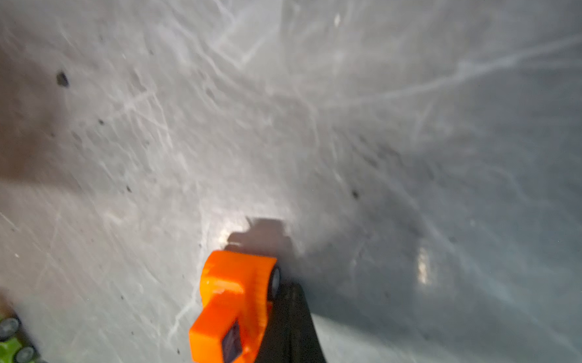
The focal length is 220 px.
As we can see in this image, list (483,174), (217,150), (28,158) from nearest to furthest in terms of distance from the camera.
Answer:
(483,174) → (217,150) → (28,158)

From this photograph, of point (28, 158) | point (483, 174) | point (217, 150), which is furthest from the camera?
point (28, 158)

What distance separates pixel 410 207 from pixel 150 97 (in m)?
0.114

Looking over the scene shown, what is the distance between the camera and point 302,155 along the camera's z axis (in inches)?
3.31

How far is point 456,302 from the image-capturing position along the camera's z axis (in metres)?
0.082

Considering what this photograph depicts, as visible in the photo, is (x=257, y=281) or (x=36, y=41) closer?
(x=257, y=281)

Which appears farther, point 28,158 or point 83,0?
point 28,158

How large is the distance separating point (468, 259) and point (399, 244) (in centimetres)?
2.2

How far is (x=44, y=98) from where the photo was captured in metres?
0.113

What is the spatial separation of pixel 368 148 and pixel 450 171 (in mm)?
27

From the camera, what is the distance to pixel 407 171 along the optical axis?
76 millimetres

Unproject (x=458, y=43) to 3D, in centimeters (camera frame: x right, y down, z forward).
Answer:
(4.9, -3.8, 6.4)

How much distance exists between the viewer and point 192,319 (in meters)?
0.121

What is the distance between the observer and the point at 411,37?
0.066 metres

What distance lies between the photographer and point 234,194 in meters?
0.096

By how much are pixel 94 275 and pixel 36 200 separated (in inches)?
2.22

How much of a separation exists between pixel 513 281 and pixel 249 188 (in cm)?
9.8

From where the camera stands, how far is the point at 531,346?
7.9 cm

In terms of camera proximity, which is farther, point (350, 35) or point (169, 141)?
point (169, 141)

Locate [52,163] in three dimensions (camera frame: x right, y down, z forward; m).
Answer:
(-0.134, -0.010, 0.122)

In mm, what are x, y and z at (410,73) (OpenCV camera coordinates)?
(38, -32, 69)

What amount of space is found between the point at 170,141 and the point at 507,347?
150mm

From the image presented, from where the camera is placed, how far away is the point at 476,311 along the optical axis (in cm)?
8.1
